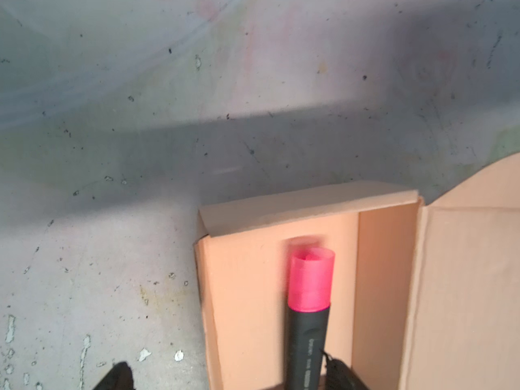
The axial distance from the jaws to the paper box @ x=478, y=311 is 37 mm.
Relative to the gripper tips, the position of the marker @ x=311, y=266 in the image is higher.
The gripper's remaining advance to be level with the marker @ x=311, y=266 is 80 mm.
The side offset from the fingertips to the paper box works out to 124 mm to the right.
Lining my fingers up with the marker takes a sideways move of 54 mm to the right.
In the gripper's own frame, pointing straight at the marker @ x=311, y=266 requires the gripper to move down.
